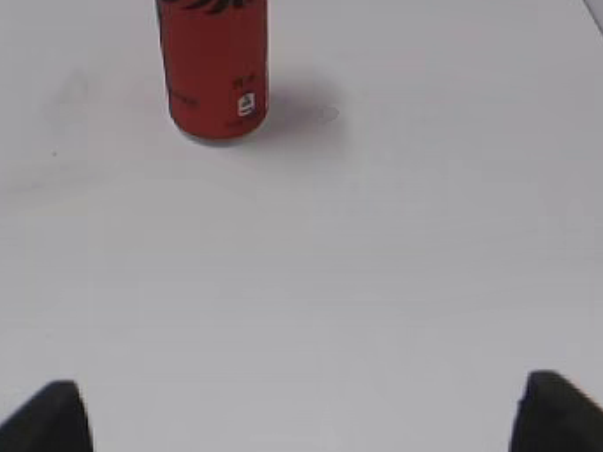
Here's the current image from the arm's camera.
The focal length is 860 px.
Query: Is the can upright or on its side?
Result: upright
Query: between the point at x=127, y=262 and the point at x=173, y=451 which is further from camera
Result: the point at x=127, y=262
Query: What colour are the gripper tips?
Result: black
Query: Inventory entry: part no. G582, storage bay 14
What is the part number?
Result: The part number is G582.
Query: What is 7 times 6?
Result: 42
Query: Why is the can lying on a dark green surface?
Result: The surface under the can is actually a pale, whitish grey.
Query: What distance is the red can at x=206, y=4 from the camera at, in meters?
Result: 0.414 m
